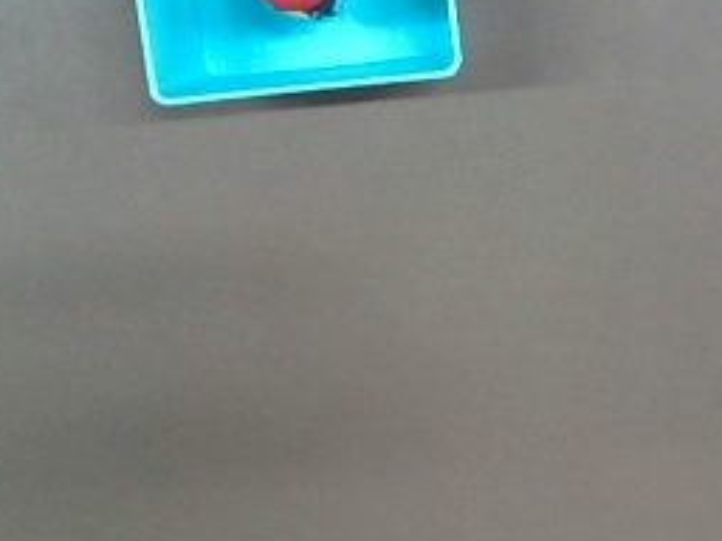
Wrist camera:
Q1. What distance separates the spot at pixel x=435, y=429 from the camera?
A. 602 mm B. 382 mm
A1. A

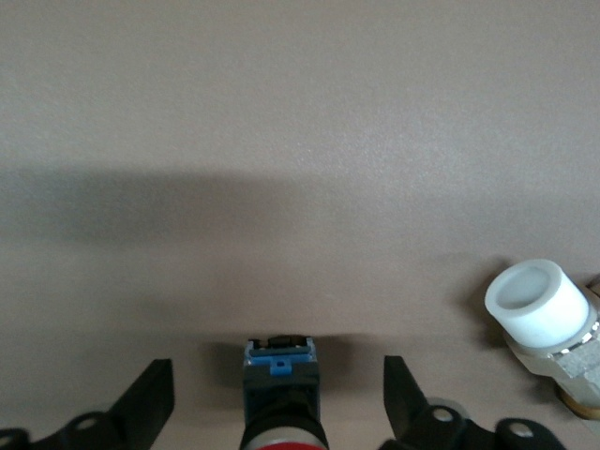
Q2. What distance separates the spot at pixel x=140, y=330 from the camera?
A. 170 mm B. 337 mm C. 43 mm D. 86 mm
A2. A

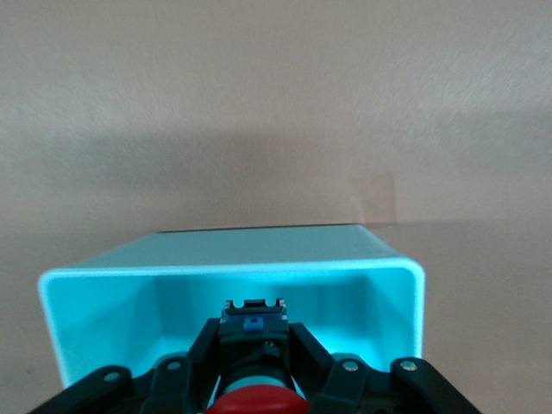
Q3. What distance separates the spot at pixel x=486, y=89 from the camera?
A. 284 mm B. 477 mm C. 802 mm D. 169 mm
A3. D

